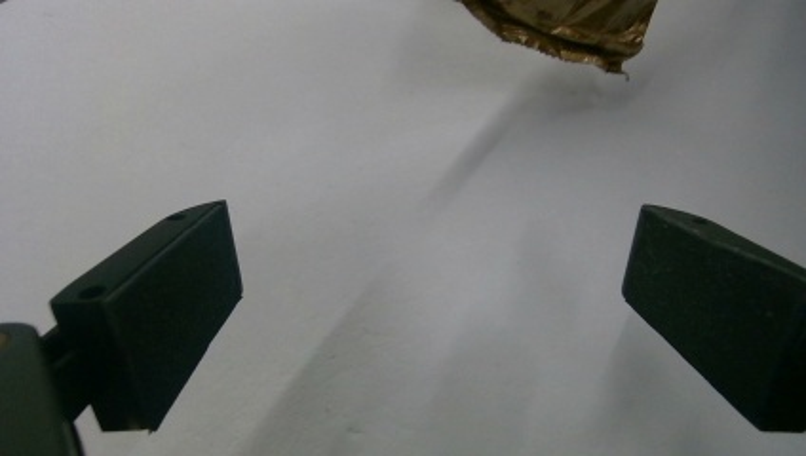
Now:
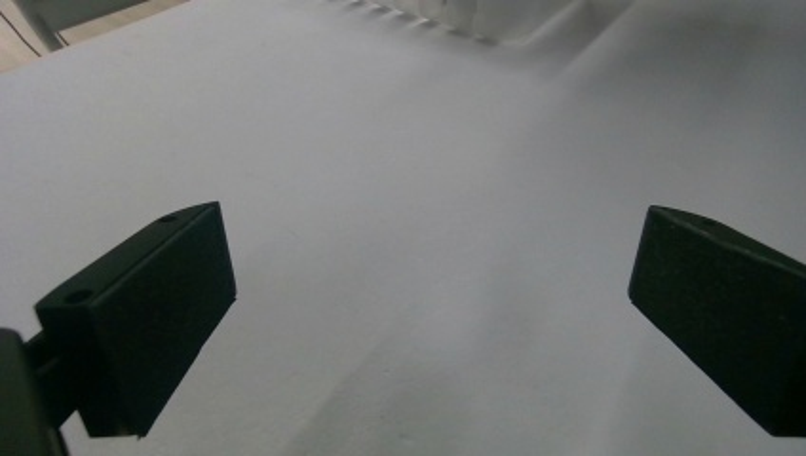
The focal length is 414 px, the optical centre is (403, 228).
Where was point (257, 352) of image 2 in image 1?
hidden
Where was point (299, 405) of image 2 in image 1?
[240, 402]
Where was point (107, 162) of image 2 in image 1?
[27, 142]
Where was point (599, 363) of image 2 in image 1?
[573, 331]
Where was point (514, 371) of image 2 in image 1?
[478, 347]
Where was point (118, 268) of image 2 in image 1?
on the gripper
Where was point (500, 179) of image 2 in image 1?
[464, 129]
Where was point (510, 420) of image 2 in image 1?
[473, 403]
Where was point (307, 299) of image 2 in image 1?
[248, 281]
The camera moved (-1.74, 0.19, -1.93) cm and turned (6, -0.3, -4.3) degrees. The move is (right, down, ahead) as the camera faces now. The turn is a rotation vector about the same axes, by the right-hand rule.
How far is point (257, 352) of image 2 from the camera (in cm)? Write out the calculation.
In image 1: hidden, so can't triangulate
Depth: about 14.6 cm
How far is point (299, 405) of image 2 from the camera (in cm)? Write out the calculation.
In image 1: (240, 402)
Lens distortion: small
Corrected for the turn = (240, 402) rotated by (-6, 0.3, 4.3) degrees = (220, 441)
Parallax in x = 220 - 299 = -79 px
Pixels from centre = 220 - 403 = -183 px
Depth = (focal length * move right - pixels from centre * move ahead) / parallax = (414 * (-1.74) - (-183) * (-1.93)) / (-79) = (-720.36 - 353.19) / (-79) = -1073.55 / (-79) = 13.6 cm
